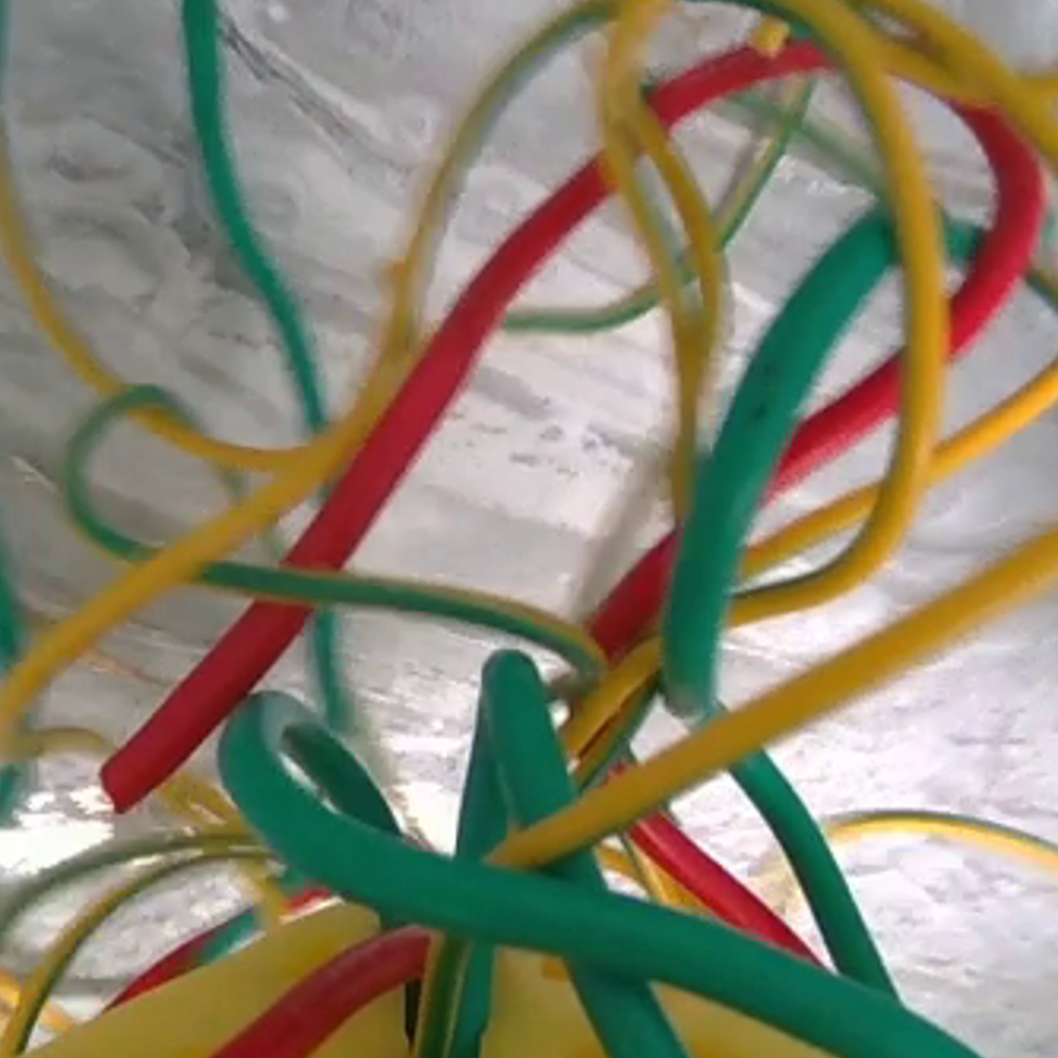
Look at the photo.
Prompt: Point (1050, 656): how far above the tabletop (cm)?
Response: 0.0 centimeters.

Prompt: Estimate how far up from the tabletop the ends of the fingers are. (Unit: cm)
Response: 4.2 centimeters.

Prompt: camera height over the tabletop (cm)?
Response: 11.5 centimeters.

